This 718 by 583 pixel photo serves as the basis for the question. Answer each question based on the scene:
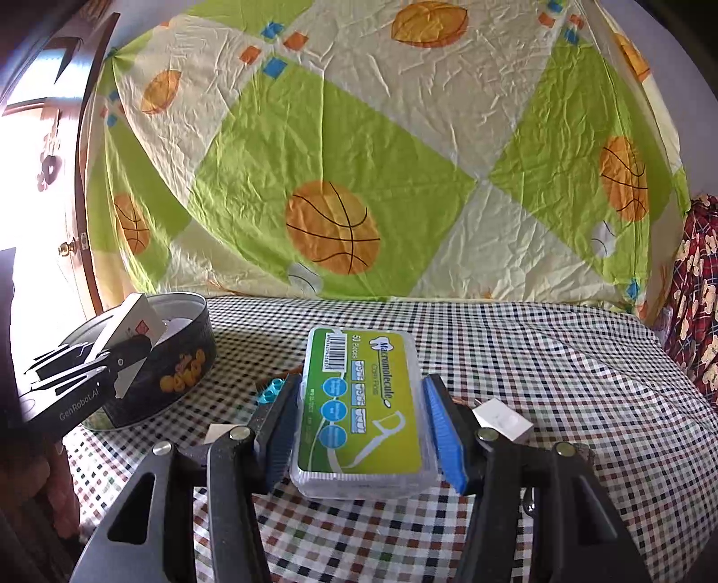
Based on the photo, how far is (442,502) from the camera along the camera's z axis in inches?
5.70

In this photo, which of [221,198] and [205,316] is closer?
[205,316]

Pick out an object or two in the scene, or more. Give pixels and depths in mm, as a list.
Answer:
- green label (361, 403): 101 mm
- white cube (502, 419): 185 mm

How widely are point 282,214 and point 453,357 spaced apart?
34.1 centimetres

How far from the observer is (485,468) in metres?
0.063

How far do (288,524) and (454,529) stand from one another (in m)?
0.105

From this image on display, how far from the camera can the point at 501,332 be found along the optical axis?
0.353 meters

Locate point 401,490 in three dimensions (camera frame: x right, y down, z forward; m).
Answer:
(0.014, 0.063, 0.080)

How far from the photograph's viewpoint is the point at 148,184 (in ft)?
1.442

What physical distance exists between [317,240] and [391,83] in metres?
0.286

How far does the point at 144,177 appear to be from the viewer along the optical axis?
1.419 ft

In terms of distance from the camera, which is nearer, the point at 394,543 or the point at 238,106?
the point at 394,543

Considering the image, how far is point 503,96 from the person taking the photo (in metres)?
0.291

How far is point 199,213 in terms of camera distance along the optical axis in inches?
17.81

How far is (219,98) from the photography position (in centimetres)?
34.3

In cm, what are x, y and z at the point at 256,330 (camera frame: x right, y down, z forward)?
(-16.2, 3.3, 39.8)

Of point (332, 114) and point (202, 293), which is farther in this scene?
point (202, 293)

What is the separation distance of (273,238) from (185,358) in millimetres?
268
